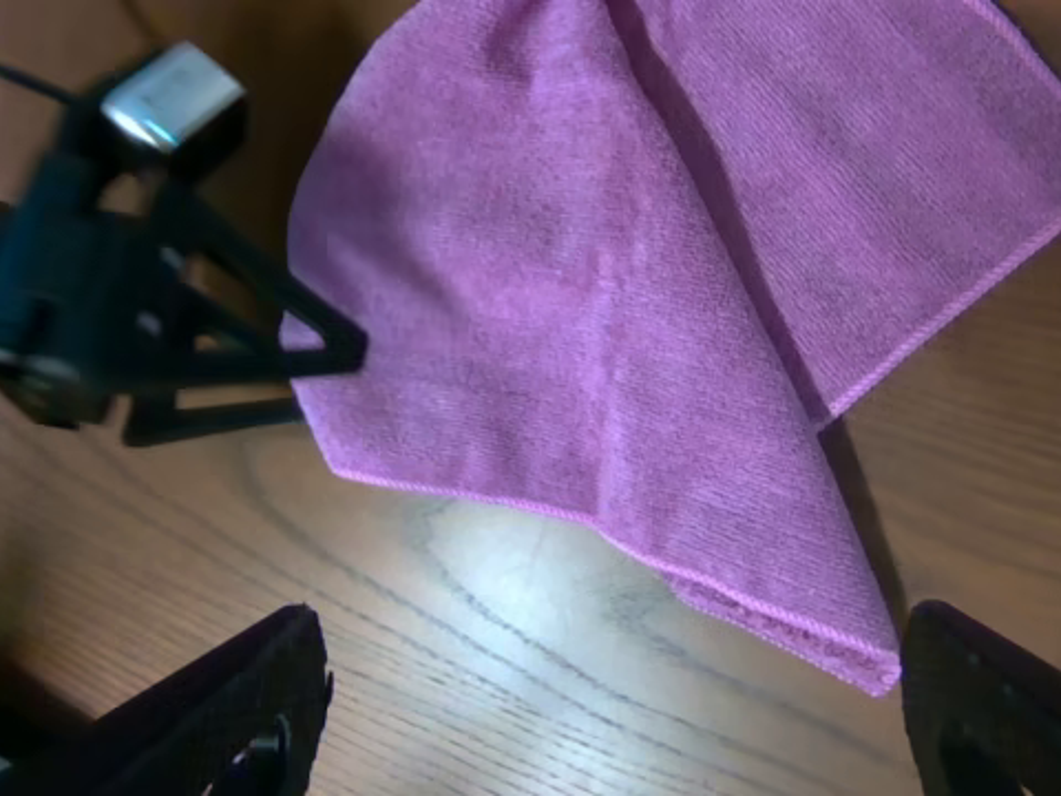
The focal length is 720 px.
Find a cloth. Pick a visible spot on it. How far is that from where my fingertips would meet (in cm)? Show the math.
Where the fingertips would meet: at (602, 658), depth ≈ 9.5 cm
Cloth: at (633, 266), depth ≈ 24.6 cm
Forward = object depth − fingertip depth = 24.6 − 9.5 = 15.1 cm
Right of the fingertips ≈ 1.0 cm
Down from the fingertips ≈ -7.9 cm
Distance = √(forward² + right² + down²) = √(15.1² + 1.0² + (-7.9)²) = 17.1 cm
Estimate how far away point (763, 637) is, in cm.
24.9
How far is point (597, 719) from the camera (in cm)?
27.5
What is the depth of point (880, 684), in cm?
24.1
